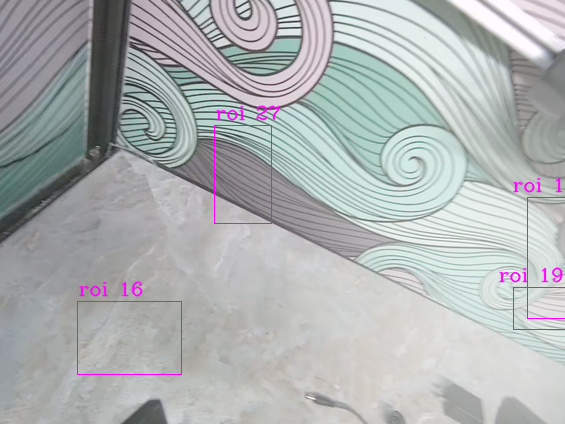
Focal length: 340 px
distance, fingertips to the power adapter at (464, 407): 448 millimeters
